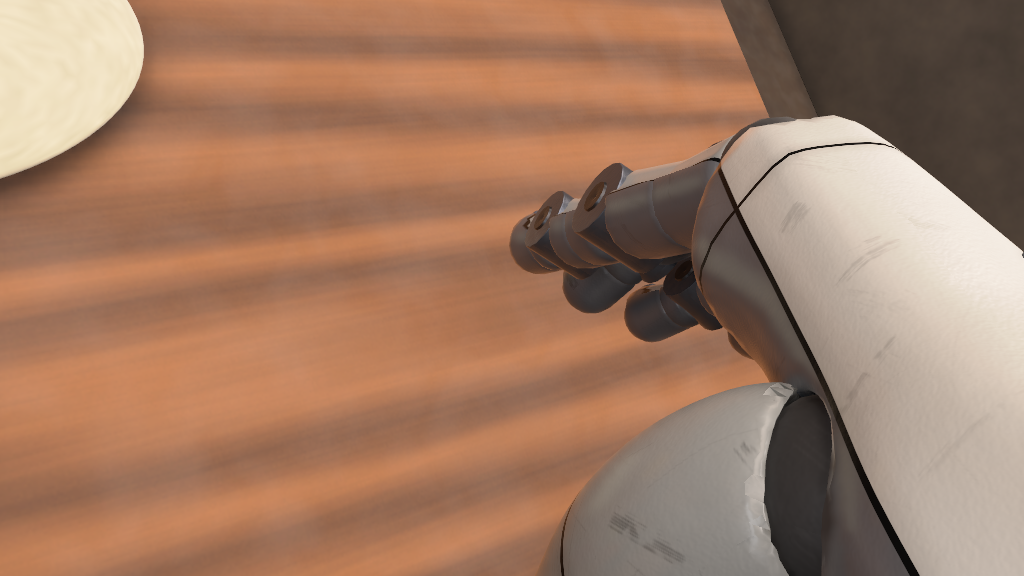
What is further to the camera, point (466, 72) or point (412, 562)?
point (466, 72)

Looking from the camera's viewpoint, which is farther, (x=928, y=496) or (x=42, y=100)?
(x=42, y=100)

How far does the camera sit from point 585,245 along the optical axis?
0.619ft

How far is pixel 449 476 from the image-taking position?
461mm

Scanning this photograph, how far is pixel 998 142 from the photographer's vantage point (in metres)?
1.996

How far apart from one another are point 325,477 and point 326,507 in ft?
0.043

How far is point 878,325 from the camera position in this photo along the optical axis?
0.310 ft

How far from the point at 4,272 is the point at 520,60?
322 millimetres

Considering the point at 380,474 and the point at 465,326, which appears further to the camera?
the point at 465,326

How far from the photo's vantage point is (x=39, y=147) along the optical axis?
38.5 centimetres

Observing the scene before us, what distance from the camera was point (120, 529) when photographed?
0.370 metres

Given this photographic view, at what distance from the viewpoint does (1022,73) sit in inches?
76.35

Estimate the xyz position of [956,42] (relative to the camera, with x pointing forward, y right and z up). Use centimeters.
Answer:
(202.8, 93.7, 51.8)

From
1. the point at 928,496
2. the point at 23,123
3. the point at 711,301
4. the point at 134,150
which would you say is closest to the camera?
the point at 928,496

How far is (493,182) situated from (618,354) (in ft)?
0.398

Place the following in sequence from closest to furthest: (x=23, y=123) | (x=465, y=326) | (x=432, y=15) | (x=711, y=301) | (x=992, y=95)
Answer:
(x=711, y=301) → (x=23, y=123) → (x=465, y=326) → (x=432, y=15) → (x=992, y=95)

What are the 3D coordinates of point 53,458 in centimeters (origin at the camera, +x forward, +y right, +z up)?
(36.5, -17.4, -6.5)

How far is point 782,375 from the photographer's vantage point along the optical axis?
107 mm

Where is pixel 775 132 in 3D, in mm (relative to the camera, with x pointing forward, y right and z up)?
(131, 36, 21)

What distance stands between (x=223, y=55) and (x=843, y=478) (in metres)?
0.438

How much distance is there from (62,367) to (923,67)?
2082 millimetres

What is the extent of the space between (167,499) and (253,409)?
0.172 feet

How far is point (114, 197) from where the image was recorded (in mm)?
413
